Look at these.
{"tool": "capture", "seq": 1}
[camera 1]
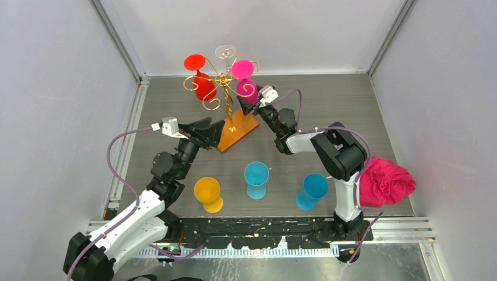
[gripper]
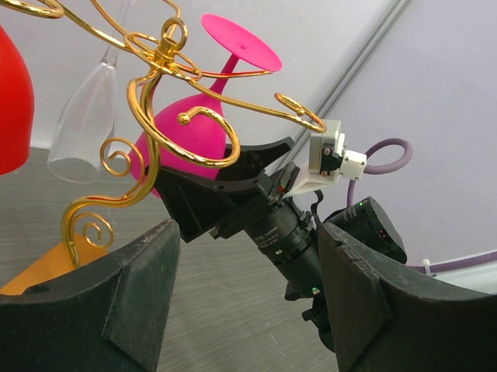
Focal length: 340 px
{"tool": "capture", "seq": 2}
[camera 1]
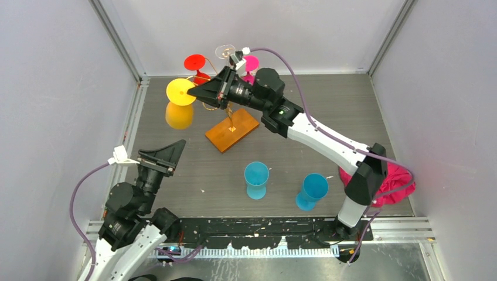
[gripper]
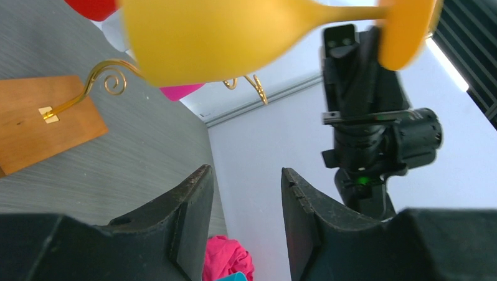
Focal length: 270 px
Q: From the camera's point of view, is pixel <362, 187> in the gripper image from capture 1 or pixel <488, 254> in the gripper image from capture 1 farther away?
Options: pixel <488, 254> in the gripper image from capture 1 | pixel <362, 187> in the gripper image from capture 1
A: pixel <362, 187> in the gripper image from capture 1
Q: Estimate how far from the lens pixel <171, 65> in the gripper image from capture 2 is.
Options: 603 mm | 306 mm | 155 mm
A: 155 mm
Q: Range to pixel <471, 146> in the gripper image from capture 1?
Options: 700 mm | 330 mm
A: 700 mm
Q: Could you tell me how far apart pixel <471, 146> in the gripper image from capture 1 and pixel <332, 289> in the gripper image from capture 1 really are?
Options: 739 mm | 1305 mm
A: 739 mm
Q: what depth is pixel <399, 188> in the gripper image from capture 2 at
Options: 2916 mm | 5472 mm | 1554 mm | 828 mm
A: 828 mm
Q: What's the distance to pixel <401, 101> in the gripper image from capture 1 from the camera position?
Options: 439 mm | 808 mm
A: 808 mm
